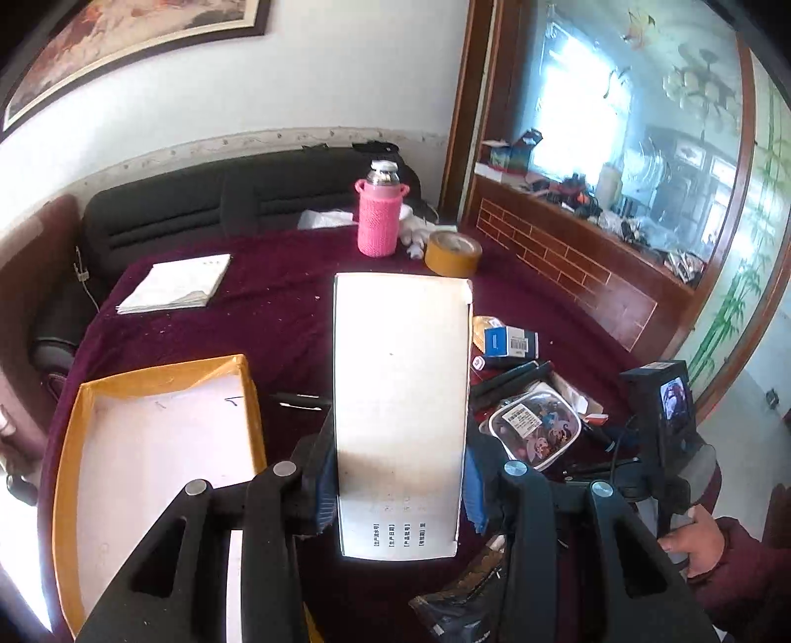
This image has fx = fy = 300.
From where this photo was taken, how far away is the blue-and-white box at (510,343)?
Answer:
Depth: 334 mm.
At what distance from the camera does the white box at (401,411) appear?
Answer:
The white box at (401,411) sits about 92 mm away.
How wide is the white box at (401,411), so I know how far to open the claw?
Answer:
About 42 mm across.
